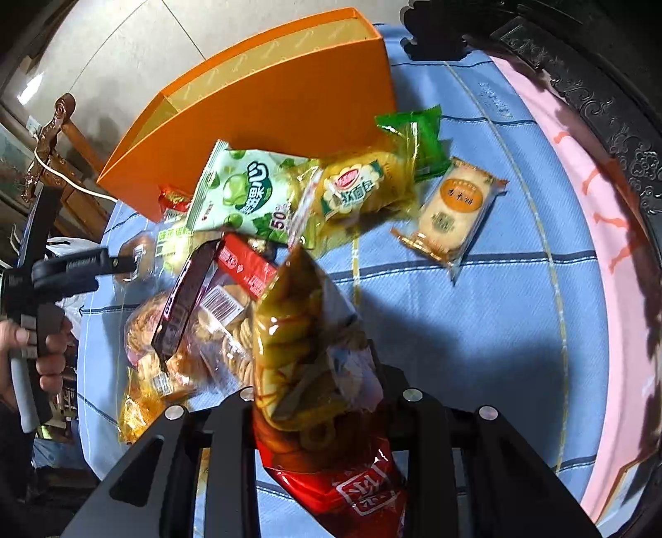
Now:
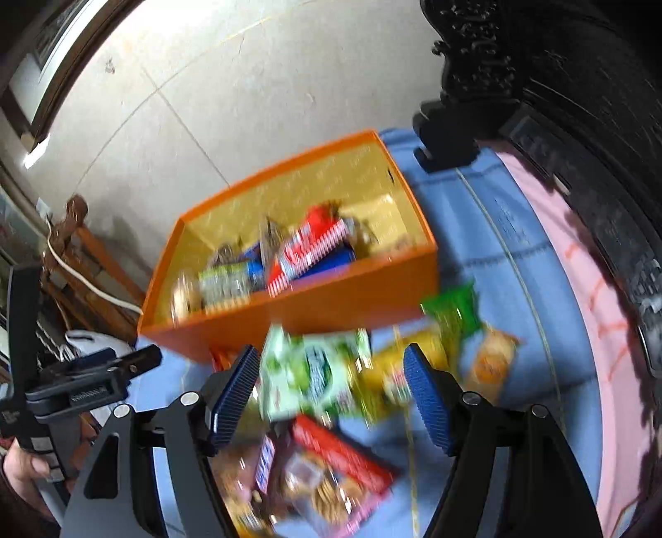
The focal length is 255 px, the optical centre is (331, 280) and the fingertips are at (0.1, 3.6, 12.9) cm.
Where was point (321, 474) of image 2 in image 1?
[240, 312]
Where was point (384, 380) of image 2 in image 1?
[325, 186]
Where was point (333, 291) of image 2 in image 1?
[278, 83]
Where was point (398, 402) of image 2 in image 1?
[339, 208]
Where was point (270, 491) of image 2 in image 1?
[179, 328]
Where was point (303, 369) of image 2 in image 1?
[242, 186]
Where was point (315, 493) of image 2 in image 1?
[226, 340]
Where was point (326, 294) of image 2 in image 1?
[271, 88]
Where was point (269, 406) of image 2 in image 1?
[197, 220]
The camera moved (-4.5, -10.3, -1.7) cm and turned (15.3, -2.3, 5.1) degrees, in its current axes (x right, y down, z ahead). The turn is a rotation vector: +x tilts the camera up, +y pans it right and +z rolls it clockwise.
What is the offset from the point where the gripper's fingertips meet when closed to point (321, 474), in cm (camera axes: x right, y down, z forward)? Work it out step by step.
Match in image 1: (240, 312)
Lens distortion: too large to triangulate
Estimated depth ≈ 18.1 cm
Right of the camera ≈ -0.9 cm
Down from the camera ≈ 17.5 cm
From the fingertips = (right, down, depth) − fingertips = (-0.9, 17.5, 18.1) − (0.1, 3.6, 12.9) = (-1.0, 13.9, 5.2) cm
Between the fingers? no
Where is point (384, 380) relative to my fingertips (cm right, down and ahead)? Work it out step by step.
Match in image 1: (325, 186)
Lens distortion: too large to triangulate
Estimated depth ≈ 19.8 cm
Right of the camera ≈ 4.5 cm
Down from the camera ≈ 8.3 cm
From the fingertips = (right, down, depth) − fingertips = (4.5, 8.3, 19.8) − (0.1, 3.6, 12.9) = (4.4, 4.7, 6.9) cm
Between the fingers? no
